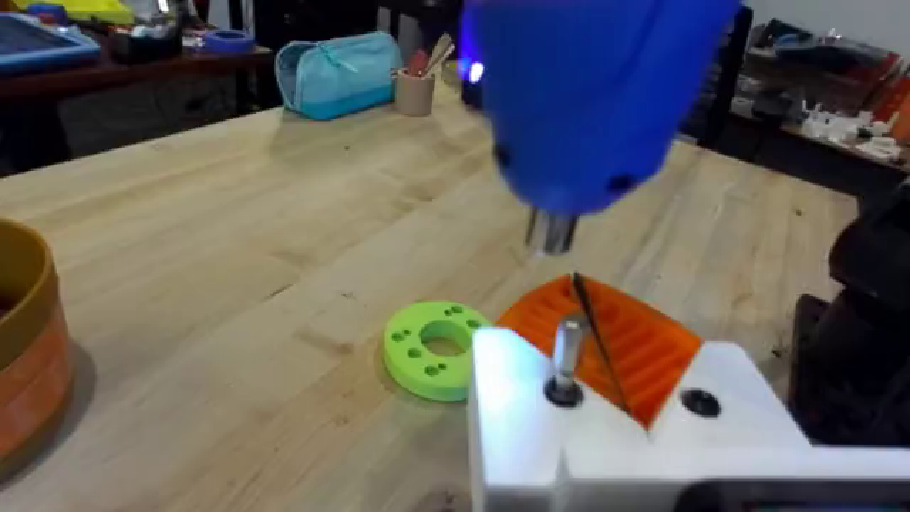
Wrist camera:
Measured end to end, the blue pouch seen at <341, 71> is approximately 18.5 cm.
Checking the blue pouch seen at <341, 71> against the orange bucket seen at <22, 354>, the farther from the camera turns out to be the blue pouch.
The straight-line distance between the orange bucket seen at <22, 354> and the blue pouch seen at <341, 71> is 56.6 cm.
